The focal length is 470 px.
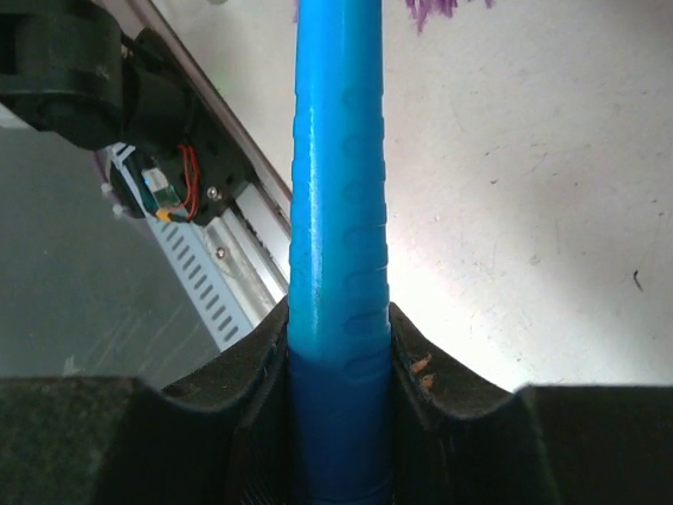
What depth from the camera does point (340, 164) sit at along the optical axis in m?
0.090

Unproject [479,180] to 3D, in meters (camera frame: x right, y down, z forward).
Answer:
(0.092, -0.046, 0.299)

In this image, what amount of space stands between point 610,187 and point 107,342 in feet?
1.444

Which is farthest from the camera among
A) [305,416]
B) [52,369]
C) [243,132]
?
[52,369]

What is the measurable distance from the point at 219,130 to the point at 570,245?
281 mm

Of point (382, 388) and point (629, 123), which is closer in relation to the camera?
point (382, 388)

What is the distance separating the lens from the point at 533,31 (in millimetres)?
288

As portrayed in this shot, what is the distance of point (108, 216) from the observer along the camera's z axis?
0.466 m

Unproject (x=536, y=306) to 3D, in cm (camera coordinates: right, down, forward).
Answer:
(12.0, 3.3, 27.9)

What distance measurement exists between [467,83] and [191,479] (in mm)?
306

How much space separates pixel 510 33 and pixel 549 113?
59mm

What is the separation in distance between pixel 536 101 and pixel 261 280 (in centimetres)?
23.4

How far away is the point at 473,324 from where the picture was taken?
0.970ft

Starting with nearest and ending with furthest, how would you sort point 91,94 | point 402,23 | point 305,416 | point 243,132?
point 305,416
point 91,94
point 402,23
point 243,132

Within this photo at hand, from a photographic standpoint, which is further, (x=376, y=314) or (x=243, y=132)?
(x=243, y=132)

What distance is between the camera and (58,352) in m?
0.487

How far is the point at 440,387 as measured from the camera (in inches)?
3.13

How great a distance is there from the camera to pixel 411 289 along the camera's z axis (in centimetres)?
31.6

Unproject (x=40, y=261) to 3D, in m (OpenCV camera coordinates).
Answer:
(-0.320, 0.010, 0.512)

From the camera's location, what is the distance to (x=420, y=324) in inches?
12.29

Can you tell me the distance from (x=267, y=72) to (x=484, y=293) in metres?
0.246

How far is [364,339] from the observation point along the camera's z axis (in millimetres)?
93

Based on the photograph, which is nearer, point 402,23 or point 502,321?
point 502,321
